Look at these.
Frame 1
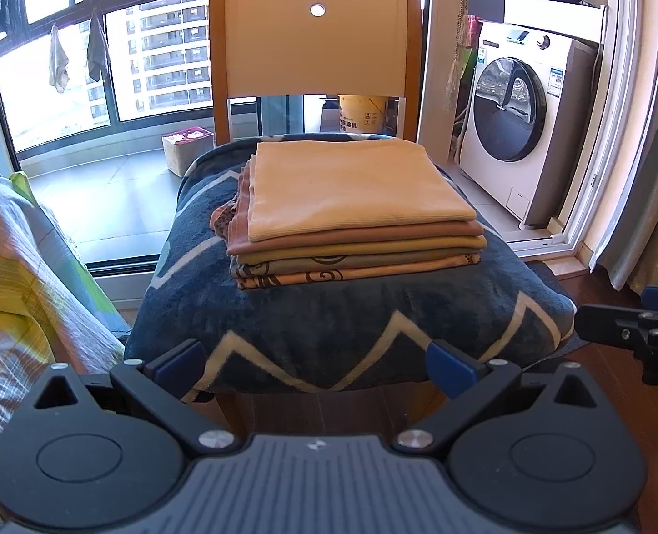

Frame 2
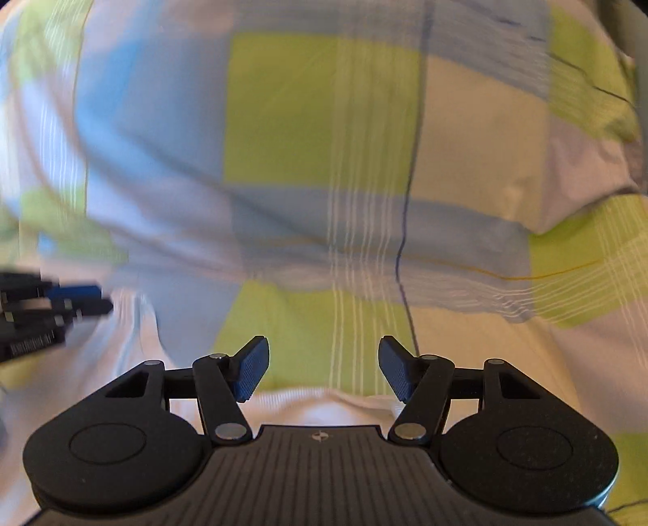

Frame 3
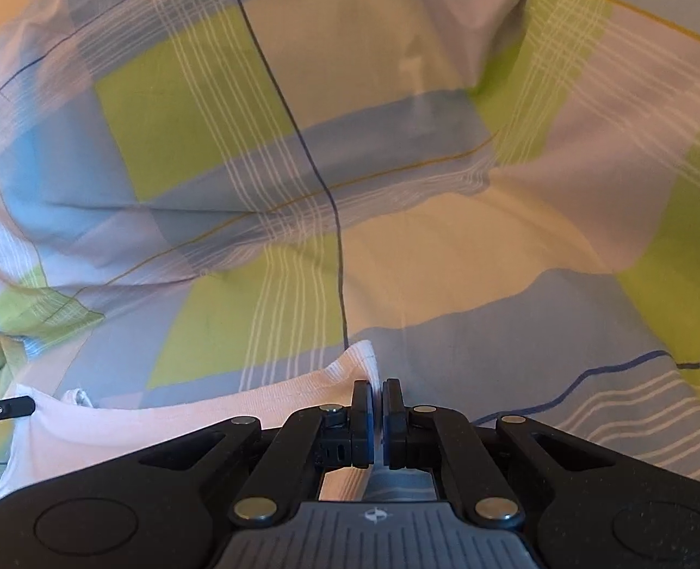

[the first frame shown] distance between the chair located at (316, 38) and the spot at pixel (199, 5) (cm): 175.5
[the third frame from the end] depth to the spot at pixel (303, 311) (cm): 30.6
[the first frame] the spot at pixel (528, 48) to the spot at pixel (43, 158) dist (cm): 298.3
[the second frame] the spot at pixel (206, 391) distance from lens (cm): 6.8
